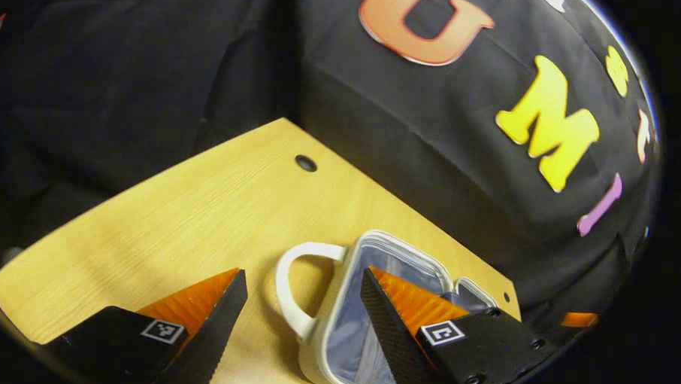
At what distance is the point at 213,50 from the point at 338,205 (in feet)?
1.610

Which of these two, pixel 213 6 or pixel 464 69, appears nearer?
pixel 213 6

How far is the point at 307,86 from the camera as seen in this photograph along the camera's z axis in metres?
0.520

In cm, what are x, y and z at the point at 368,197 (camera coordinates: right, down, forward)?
(6.1, 1.4, 51.2)

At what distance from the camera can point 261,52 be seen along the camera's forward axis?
47.6 centimetres

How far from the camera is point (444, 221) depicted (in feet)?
2.061

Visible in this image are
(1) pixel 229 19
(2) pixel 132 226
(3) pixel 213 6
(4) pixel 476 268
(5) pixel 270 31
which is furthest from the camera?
(4) pixel 476 268

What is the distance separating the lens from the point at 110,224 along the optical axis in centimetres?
15.7

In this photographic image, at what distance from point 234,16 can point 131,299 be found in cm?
62.3

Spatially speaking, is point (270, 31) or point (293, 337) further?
point (270, 31)

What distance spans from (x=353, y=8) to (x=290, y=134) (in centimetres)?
39.0

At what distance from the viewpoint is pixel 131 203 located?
0.626 ft

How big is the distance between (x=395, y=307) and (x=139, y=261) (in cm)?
22.4

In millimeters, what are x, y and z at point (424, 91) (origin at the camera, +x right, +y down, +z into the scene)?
(199, -253, 477)

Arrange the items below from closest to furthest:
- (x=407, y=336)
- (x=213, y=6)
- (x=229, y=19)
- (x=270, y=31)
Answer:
(x=407, y=336), (x=213, y=6), (x=229, y=19), (x=270, y=31)

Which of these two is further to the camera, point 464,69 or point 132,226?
point 464,69

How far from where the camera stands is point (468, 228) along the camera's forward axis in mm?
621

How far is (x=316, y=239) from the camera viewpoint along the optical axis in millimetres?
333

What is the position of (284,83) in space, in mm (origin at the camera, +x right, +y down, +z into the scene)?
(-135, -306, 527)

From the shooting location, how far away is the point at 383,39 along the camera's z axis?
435 mm

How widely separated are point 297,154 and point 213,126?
1.053 ft

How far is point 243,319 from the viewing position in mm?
188

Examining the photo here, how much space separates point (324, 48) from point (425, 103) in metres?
0.277
